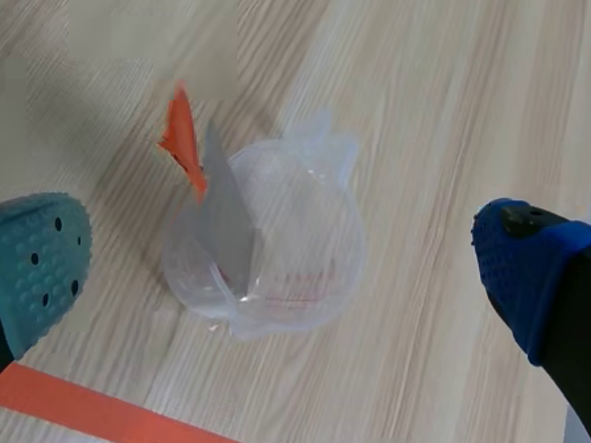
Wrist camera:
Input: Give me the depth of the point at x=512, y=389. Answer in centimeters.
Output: 45.1 centimeters
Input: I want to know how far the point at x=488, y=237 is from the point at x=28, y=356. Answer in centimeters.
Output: 23.9 centimeters
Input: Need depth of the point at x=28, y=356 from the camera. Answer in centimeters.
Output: 26.3 centimeters
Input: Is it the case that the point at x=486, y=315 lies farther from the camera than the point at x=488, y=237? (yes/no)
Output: yes
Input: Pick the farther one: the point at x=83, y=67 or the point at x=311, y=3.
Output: the point at x=311, y=3
